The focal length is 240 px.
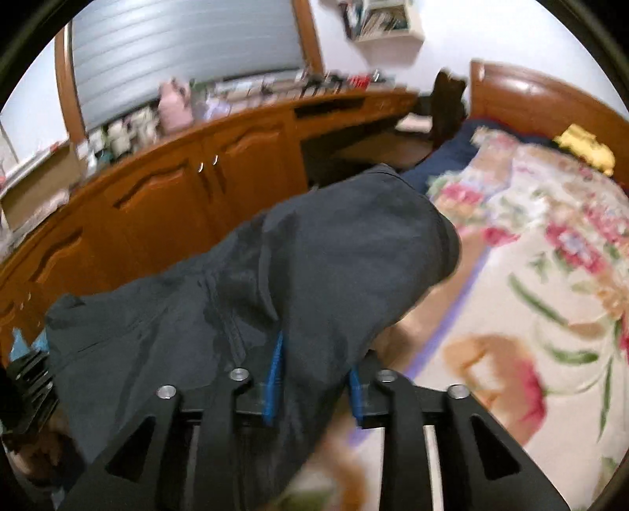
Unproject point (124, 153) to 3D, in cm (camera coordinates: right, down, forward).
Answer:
(-60.0, -39.2, 59.1)

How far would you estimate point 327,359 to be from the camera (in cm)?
9.0

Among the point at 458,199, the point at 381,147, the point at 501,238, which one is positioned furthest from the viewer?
the point at 381,147

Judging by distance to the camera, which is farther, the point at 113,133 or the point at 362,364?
the point at 113,133

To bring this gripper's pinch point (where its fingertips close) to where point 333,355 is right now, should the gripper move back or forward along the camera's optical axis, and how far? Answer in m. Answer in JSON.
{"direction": "back", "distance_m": 0.039}

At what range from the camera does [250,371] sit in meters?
0.080

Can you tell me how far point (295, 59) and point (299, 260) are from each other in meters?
1.855

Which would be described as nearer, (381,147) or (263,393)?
(263,393)

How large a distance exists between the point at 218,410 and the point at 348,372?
0.047 meters

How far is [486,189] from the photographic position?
18.74 inches

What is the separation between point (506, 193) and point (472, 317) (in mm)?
443

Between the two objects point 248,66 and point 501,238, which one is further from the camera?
point 248,66

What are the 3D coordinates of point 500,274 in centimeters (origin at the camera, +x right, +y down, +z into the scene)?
(25.5, 0.1, 26.7)

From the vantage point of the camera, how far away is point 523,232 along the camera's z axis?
329 mm

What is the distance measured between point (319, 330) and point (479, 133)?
1462mm

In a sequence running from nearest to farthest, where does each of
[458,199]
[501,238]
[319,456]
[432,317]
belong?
1. [319,456]
2. [432,317]
3. [501,238]
4. [458,199]

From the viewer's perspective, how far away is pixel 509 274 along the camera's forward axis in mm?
263

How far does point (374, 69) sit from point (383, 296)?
212.3 cm

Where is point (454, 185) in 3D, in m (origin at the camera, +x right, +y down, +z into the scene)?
(0.349, -0.212, 0.508)

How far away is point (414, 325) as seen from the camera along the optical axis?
238mm

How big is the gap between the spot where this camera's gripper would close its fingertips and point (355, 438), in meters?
0.102

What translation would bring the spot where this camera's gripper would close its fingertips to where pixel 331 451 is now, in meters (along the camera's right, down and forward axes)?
(0.016, 0.097, 0.028)

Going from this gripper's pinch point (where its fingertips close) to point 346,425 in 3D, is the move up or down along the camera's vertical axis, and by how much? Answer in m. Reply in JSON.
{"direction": "down", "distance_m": 0.083}

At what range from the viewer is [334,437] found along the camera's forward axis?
166 millimetres

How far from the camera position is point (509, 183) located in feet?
1.642

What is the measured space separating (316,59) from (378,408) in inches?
79.08

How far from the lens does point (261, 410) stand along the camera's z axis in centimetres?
6.6
